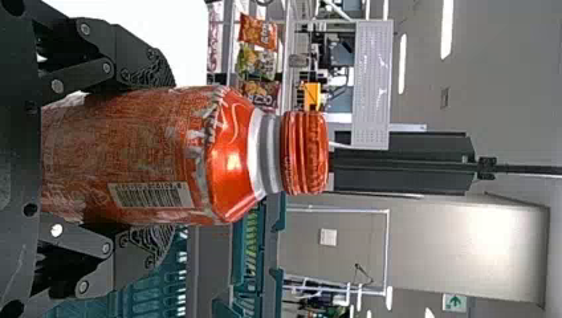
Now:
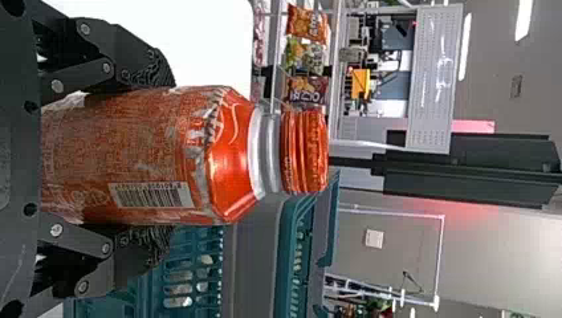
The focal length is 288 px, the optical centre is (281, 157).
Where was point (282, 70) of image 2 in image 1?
[236, 75]
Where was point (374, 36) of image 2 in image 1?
[323, 53]
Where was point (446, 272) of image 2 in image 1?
[393, 262]
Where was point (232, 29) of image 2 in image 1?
[189, 24]
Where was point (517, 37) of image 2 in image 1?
[443, 56]
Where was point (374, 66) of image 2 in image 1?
[324, 81]
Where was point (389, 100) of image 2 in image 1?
[338, 113]
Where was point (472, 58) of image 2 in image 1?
[408, 74]
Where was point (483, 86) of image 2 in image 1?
[418, 98]
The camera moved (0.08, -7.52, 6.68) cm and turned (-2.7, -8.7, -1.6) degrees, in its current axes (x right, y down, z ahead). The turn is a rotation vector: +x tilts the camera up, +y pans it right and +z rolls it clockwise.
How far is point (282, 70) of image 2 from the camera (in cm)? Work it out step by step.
Same point in image 1: (236, 75)
Lens distortion: small
Corrected for the turn = (236, 75) rotated by (2.7, 8.7, 1.6) degrees = (282, 61)
Disparity in y = 61 - 70 = -9 px, too small to triangulate
Estimated depth: about 143.9 cm
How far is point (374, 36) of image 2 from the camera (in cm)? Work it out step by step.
Same point in image 1: (323, 53)
Lens distortion: small
Corrected for the turn = (323, 53) rotated by (2.7, 8.7, 1.6) degrees = (374, 35)
Disparity in y = 35 - 36 = -1 px, too small to triangulate
Estimated depth: about 805.8 cm
